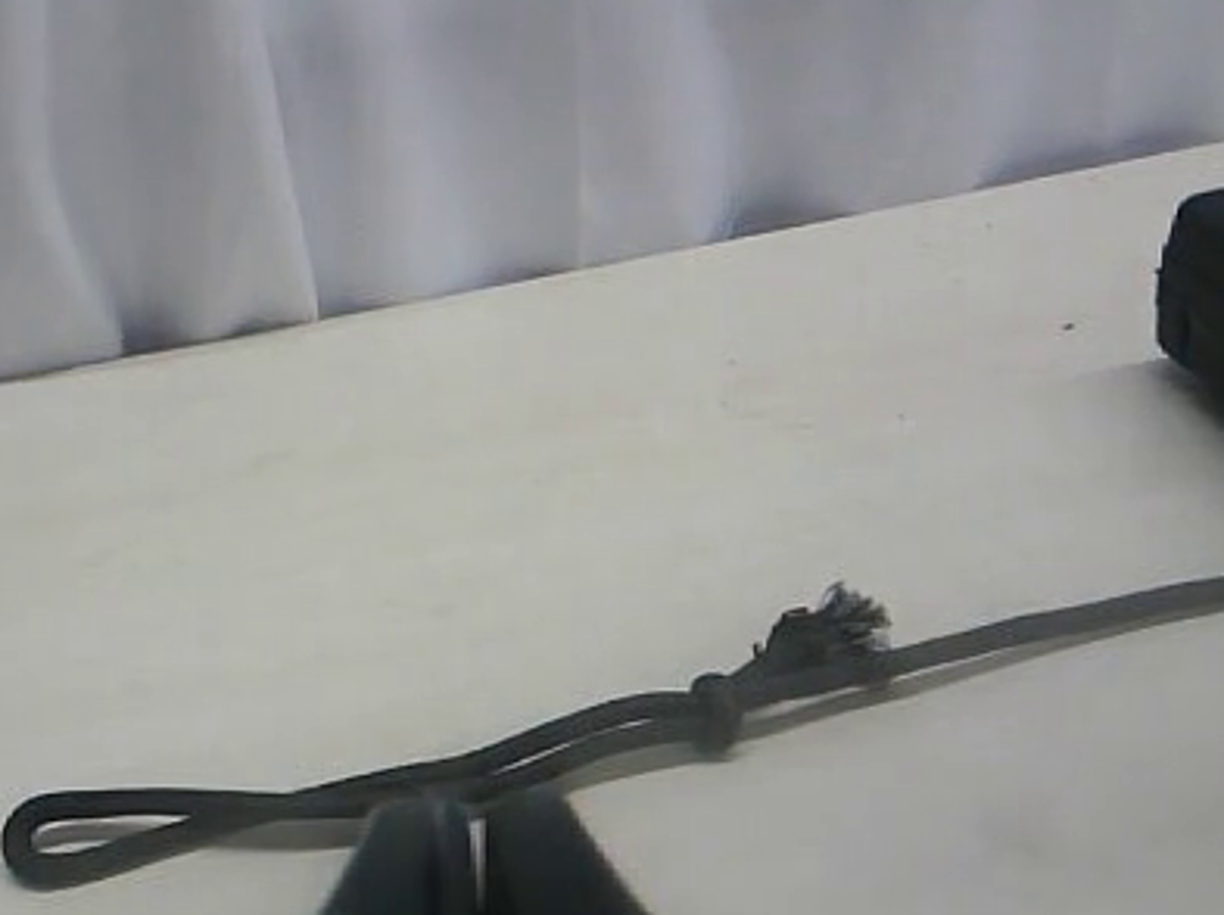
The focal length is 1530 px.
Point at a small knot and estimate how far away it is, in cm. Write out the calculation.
Pixel: (708, 692)
Edges: (712, 673), (722, 753)
Size in the image = sqrt((722 - 712)**2 + (753 - 673)**2) = 81 px
Actual size ~ 2.2 cm
Distance = focal length * actual size / size in the image = 1530 * 2.2 / 81 = 41.6 cm
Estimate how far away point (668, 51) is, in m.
0.667
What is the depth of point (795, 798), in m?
0.391
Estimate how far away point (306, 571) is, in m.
0.512
